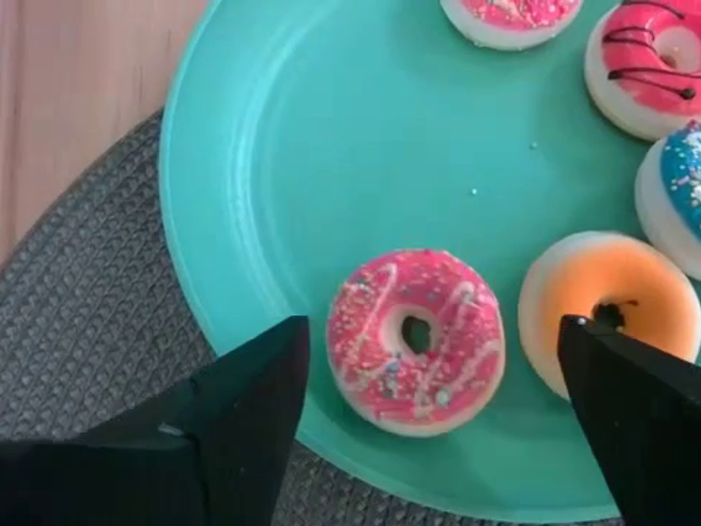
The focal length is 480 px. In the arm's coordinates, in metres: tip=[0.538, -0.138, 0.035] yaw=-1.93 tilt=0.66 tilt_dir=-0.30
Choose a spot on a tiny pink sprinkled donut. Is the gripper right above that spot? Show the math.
Tiny pink sprinkled donut: pixel (416, 339)
Spot straight below the gripper: (443, 347)
Error right in the image: about -0.006 m
Error up in the image: about 0.003 m
Image right, in the arm's axes = (cos(yaw), sin(yaw)) = (cos(-1.93), sin(-1.93)) = (-0.352, -0.936)
Image up, in the arm's axes = (-sin(yaw), cos(yaw)) = (0.936, -0.352)
Move = error right * image right + error up * image up = -0.006 * (-0.352, -0.936) + 0.003 * (0.936, -0.352) = (0.005, 0.005) m
Target = tip + move = (0.538, -0.138) + (0.005, 0.005) = (0.543, -0.133) m
Length of the move = sqrt(0.005^2 + 0.005^2) = 0.007 m
Lined up (within 0.02 m)? 0.007 < 0.02, so yes
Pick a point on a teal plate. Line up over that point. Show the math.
Teal plate: pixel (273, 176)
Spot straight below the gripper: (443, 347)
Error right in the image: about -0.052 m
Error up in the image: about 0.056 m
Image right, in the arm's axes = (cos(yaw), sin(yaw)) = (cos(-1.93), sin(-1.93)) = (-0.352, -0.936)
Image up, in the arm's axes = (-sin(yaw), cos(yaw)) = (0.936, -0.352)
Move = error right * image right + error up * image up = -0.052 * (-0.352, -0.936) + 0.056 * (0.936, -0.352) = (0.071, 0.029) m
Target = tip + move = (0.538, -0.138) + (0.071, 0.029) = (0.609, -0.109) m
Length of the move = sqrt(0.071^2 + 0.029^2) = 0.077 m
Lined up to begin with (within 0.02 m)? 0.077 >= 0.02, so no
